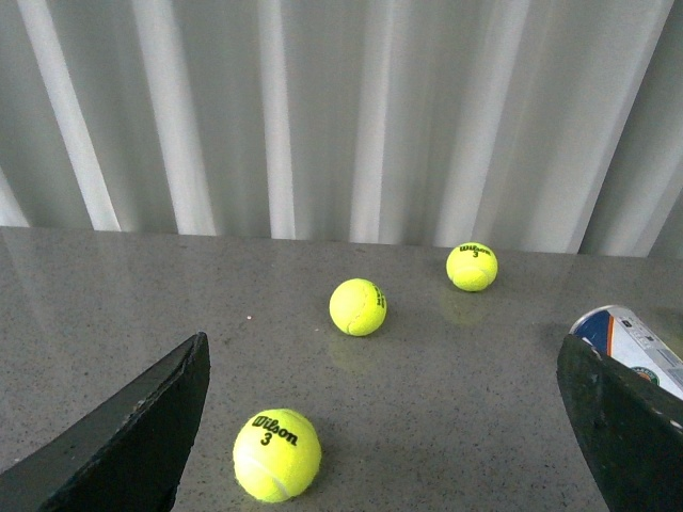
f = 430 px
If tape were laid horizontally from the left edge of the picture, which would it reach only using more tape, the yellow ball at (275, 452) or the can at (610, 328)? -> The can.
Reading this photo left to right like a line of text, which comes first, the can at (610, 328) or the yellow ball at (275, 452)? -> The yellow ball.
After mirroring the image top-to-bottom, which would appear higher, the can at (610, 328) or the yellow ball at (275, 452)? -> The yellow ball.
